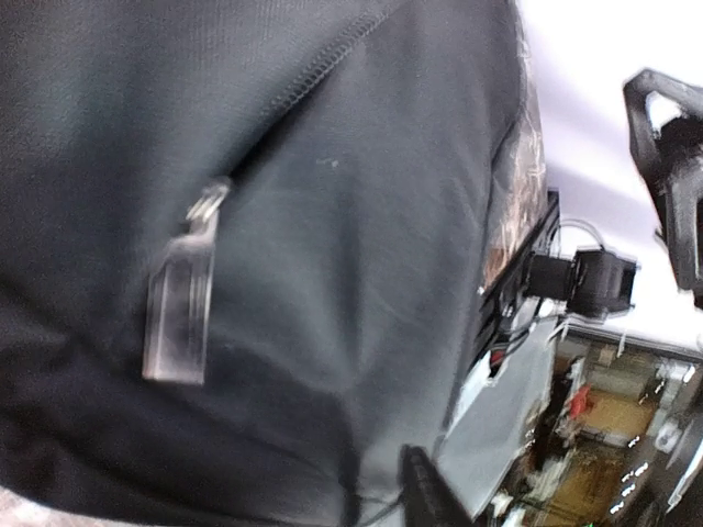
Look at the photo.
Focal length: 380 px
Compute the depth of the surface at (522, 251) in camera coordinates. Reply in plain English.
It's about 462mm away.
camera to the surface at (631, 222) distance pls
Reply in plain English.
Somewhere near 524mm.
What is the Euclidean distance between the surface at (566, 248) and the surface at (589, 275)? Reply in plain English.
My estimate is 306mm.
Guess how far the surface at (566, 248) is from the lens. Reply in plain English.
It's 647mm away.
